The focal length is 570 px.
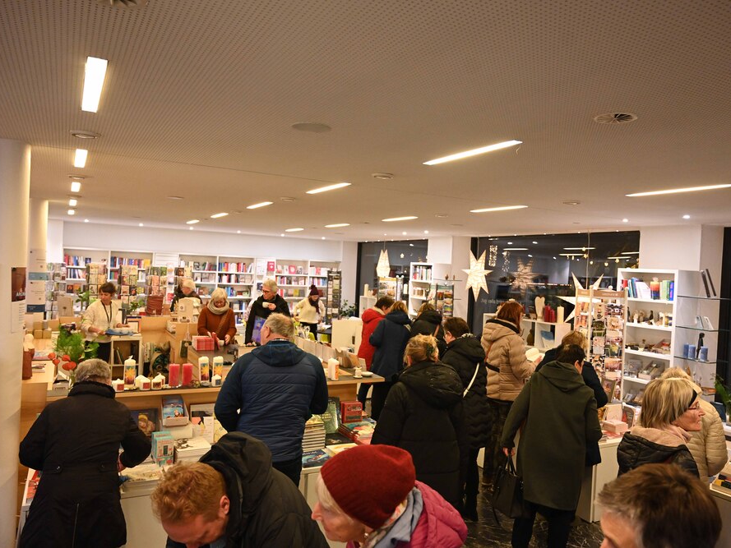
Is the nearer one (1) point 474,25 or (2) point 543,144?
(1) point 474,25

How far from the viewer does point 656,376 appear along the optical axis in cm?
823

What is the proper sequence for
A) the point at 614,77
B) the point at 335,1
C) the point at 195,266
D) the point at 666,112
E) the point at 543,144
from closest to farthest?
the point at 335,1 < the point at 614,77 < the point at 666,112 < the point at 543,144 < the point at 195,266

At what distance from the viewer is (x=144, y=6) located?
78.1 inches

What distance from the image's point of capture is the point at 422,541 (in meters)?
1.58

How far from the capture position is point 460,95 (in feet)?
9.13

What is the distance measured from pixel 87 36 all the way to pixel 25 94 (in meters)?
1.16

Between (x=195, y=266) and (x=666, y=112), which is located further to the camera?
(x=195, y=266)

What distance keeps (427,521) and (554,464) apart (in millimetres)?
2306

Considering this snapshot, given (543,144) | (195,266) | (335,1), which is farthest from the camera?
(195,266)

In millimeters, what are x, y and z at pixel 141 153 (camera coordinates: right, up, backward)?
(-1843, 993, -4716)

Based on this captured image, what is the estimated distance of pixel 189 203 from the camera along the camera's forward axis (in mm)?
8424

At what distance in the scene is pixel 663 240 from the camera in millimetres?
8408

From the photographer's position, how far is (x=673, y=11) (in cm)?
181

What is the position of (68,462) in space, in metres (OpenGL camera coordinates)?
(-1.53, -0.98, -2.97)

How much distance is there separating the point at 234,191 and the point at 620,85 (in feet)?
16.7

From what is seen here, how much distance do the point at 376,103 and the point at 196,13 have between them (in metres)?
1.17

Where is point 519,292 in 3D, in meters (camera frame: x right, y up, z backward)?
(3.21, -0.40, -11.82)

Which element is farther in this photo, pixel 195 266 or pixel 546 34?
pixel 195 266

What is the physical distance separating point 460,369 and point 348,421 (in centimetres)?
110

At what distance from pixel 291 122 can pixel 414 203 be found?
12.5 feet

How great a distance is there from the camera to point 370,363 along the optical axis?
21.9 feet

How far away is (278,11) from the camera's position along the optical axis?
199 cm
